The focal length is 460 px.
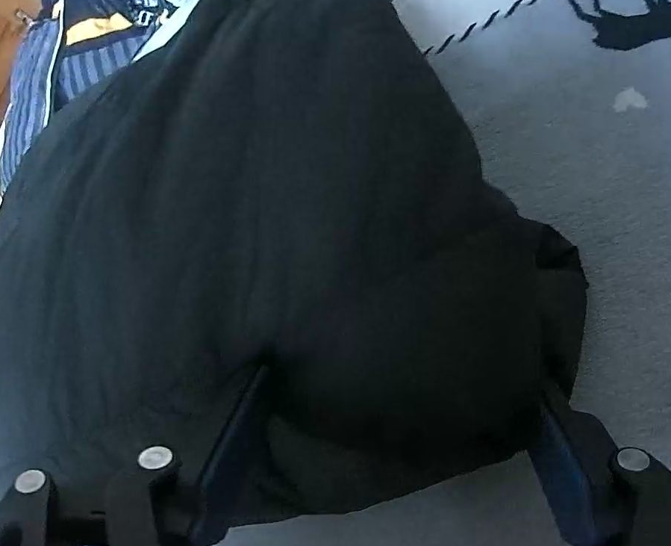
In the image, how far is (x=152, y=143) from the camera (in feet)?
0.458

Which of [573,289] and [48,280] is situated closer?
[573,289]

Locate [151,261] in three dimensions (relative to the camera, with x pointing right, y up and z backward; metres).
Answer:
(-0.053, 0.003, -0.125)

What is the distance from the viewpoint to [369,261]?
0.350 feet

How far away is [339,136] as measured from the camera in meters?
0.116

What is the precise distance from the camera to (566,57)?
6.27 inches

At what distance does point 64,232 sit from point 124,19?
0.865m

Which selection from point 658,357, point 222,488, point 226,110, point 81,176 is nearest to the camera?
point 222,488

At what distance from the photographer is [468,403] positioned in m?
0.101

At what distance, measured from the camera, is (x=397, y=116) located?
0.382 ft

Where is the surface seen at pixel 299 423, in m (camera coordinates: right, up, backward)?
(-0.010, -0.038, -0.112)

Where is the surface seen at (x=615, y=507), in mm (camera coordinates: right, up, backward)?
(46, -41, -60)

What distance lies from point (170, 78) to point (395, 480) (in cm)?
15.1

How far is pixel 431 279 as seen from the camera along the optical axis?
0.105 meters

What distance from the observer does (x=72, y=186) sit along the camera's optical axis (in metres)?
0.154

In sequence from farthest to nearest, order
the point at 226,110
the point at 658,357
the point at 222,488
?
the point at 226,110 > the point at 658,357 > the point at 222,488

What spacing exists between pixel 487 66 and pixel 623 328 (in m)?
0.133

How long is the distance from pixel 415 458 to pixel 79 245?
0.413ft

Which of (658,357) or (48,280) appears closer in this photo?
(658,357)

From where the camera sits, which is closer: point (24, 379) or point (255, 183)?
point (255, 183)

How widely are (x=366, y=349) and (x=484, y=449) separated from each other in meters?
0.041

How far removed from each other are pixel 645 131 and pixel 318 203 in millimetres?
116

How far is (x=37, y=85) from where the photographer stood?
77.3 centimetres
